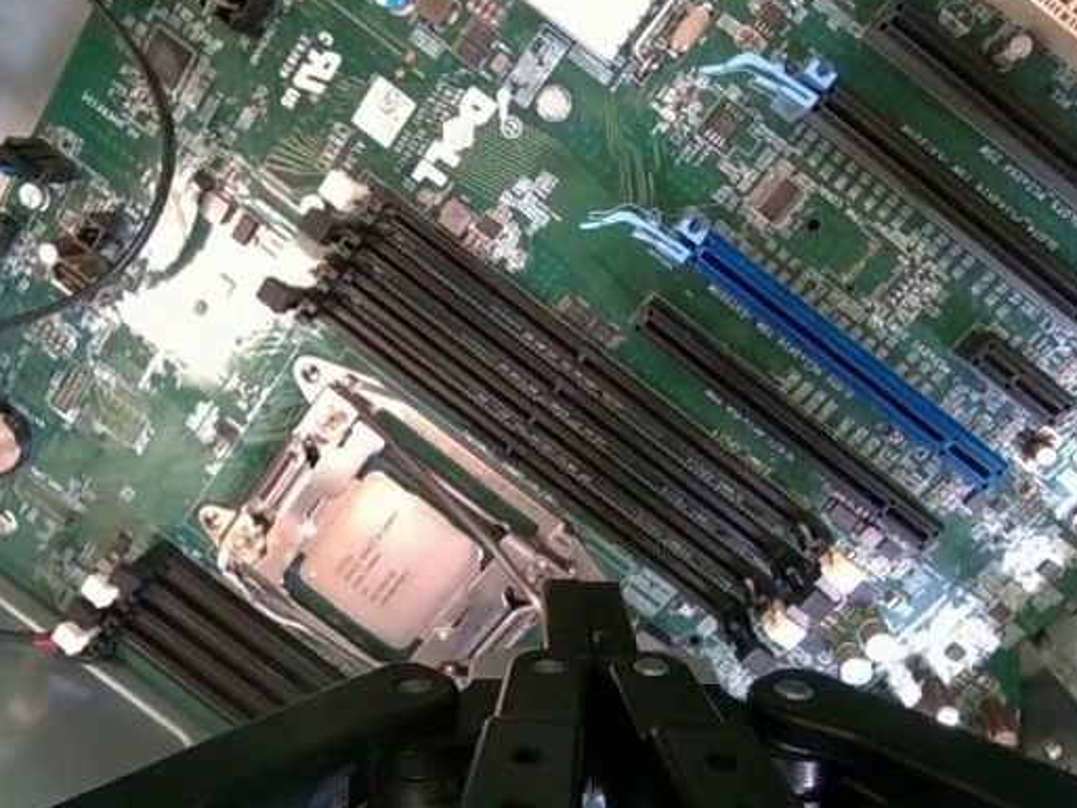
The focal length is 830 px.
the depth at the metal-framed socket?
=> 0.230 meters
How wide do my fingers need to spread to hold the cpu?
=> 0.043 meters
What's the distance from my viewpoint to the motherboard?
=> 0.201 meters
